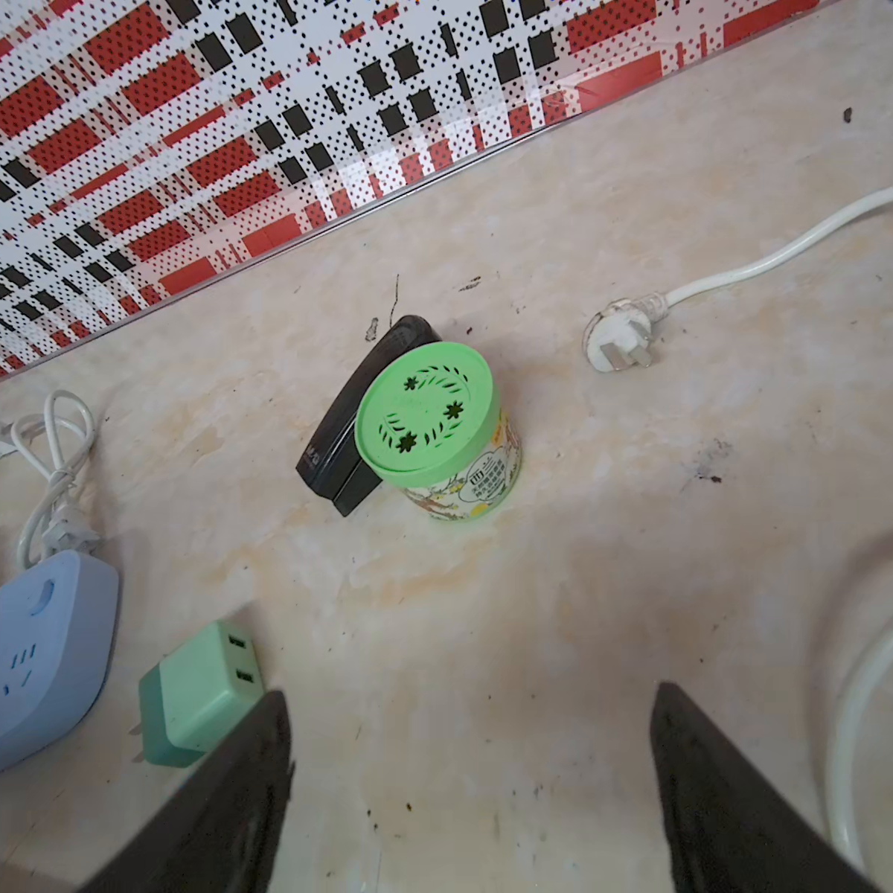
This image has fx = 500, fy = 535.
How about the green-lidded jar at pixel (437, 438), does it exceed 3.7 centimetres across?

yep

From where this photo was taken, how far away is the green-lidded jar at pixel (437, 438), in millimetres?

210 millimetres

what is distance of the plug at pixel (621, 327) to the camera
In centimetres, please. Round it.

24 centimetres

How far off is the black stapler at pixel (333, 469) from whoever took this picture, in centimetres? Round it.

25 centimetres

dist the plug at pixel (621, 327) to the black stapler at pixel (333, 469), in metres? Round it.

0.16 metres

